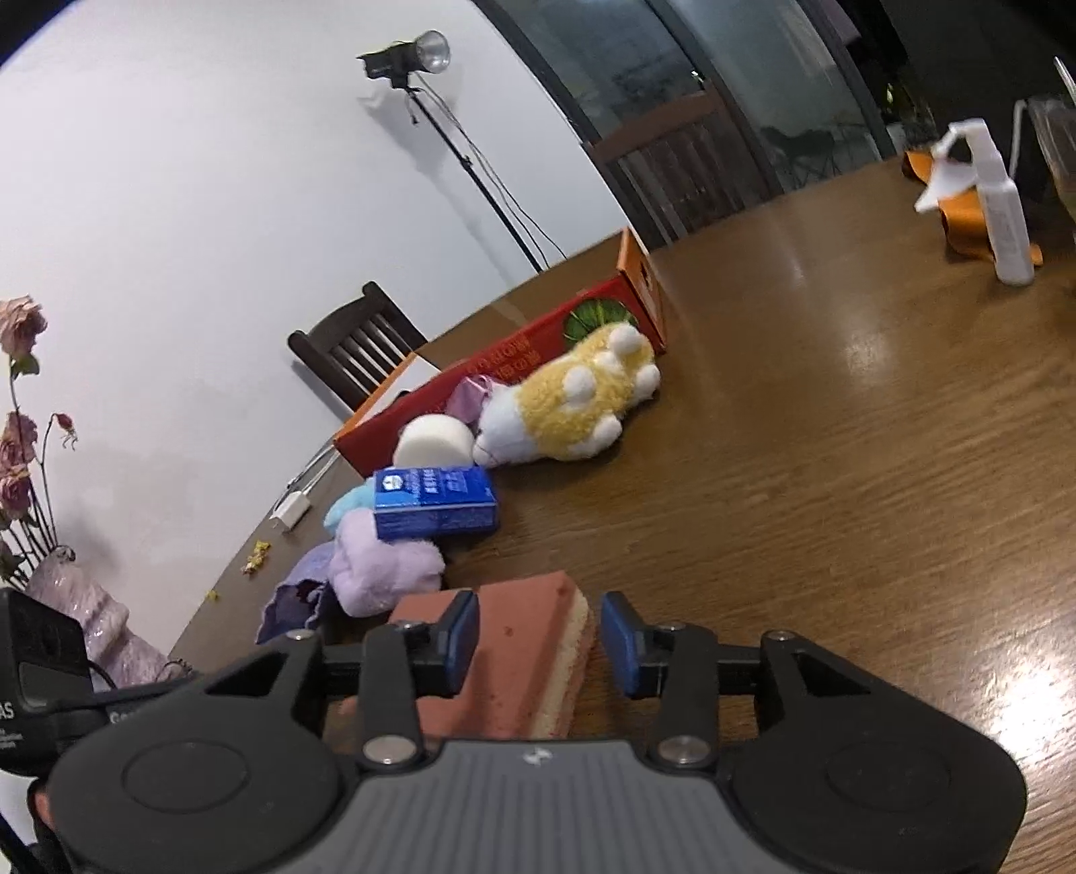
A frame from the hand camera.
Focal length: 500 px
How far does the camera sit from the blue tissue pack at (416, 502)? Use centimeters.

28.1 centimeters

